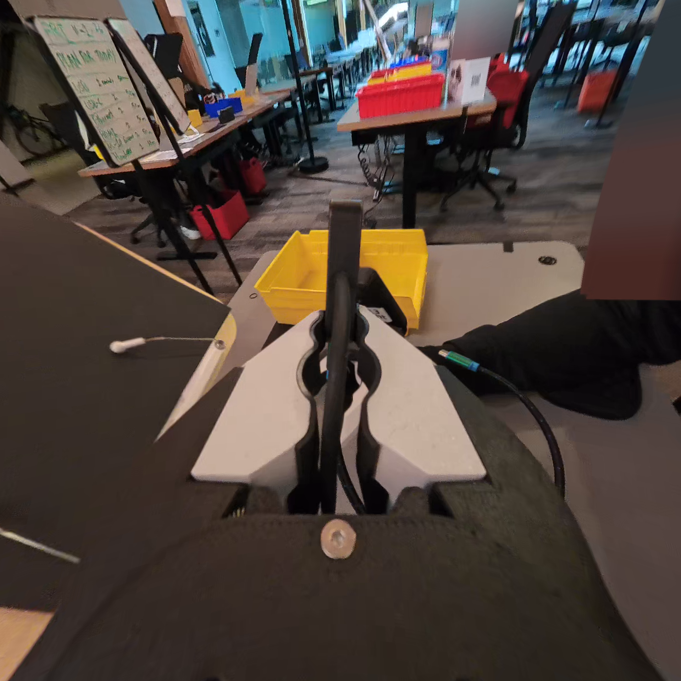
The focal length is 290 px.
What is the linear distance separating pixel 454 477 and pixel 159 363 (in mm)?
301

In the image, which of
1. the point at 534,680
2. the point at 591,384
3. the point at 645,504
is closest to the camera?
the point at 534,680

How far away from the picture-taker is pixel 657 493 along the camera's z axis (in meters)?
0.311

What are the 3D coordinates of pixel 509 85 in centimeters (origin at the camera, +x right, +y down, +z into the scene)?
(101.9, -153.8, 172.2)

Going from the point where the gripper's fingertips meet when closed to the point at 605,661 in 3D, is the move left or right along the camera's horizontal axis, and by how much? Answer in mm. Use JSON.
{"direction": "right", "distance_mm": 35}

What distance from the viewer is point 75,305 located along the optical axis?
0.267 metres

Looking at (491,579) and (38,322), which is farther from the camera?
(38,322)

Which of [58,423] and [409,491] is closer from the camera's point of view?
[409,491]

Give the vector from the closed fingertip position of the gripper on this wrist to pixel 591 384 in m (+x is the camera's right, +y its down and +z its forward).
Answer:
(0.338, 0.075, 0.234)

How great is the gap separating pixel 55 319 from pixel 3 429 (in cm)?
9.8

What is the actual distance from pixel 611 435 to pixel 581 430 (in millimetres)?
32

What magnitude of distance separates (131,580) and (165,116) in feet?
5.276

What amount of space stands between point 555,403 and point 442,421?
1.371 ft

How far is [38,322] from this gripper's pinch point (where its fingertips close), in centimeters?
27.5

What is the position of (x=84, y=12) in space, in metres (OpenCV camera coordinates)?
(-3.626, -4.635, 4.043)

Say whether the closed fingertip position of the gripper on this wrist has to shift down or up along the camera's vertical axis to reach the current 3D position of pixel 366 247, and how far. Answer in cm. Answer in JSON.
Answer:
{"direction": "up", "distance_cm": 18.7}

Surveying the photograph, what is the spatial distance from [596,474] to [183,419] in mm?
446

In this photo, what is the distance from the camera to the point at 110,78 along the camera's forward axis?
0.869 m

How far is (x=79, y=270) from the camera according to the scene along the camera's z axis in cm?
28.6

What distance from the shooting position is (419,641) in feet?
0.128

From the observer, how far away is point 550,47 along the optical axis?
5.376ft

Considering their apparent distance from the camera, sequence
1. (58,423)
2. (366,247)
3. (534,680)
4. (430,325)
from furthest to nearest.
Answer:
(366,247)
(430,325)
(58,423)
(534,680)

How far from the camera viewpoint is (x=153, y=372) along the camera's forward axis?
27.6 centimetres

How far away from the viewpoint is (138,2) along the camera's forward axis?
14.873 feet

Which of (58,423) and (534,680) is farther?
(58,423)

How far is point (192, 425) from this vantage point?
7.5 centimetres

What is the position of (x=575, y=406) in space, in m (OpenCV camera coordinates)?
(0.312, 0.087, 0.380)
